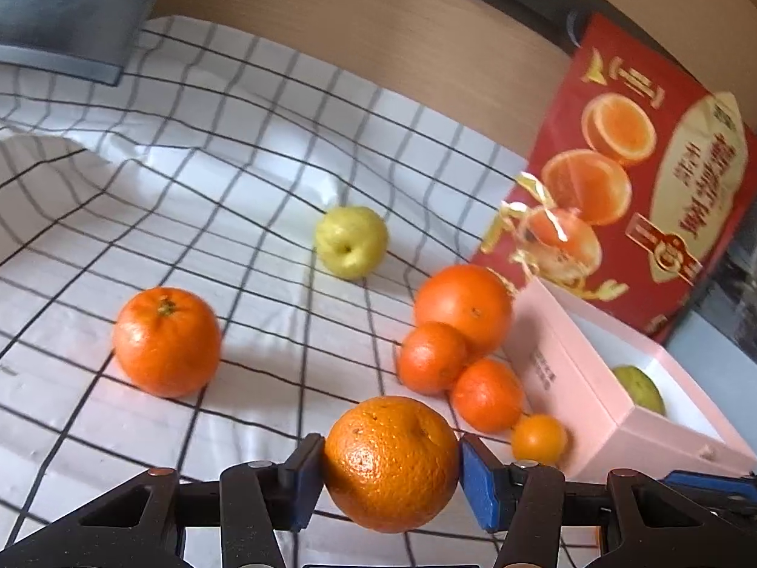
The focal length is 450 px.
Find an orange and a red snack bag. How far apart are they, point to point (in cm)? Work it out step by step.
Orange: pixel (392, 465), depth ~ 12.2 cm
Red snack bag: pixel (641, 178), depth ~ 37.8 cm
Difference in the image plane ~ 31.3 cm
Depth difference = 37.8 - 12.2 = 25.6 cm
Distance = sqrt(difference in the image plane**2 + depth difference**2) = sqrt(31.3**2 + 25.6**2) = 40.4 cm
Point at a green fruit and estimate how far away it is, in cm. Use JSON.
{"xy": [645, 387], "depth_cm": 32.1}
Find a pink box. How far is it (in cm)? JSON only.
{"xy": [563, 345], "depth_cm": 31.5}
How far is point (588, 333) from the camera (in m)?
0.43
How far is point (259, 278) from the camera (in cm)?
30.6
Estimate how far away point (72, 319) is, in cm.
18.4
